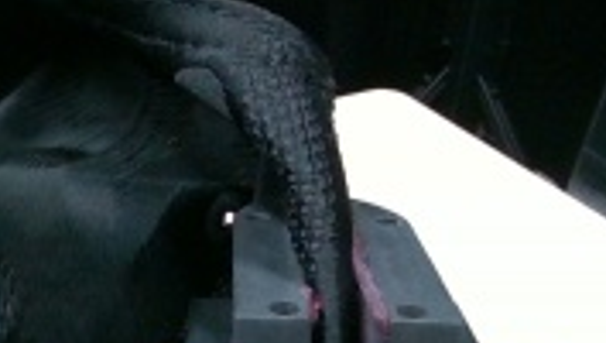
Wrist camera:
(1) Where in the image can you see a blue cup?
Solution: This image doesn't seem to have a blue cup in it.
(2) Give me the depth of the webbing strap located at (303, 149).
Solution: 9.5 centimeters.
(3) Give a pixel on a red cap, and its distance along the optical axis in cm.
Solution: I don't see a red cap.
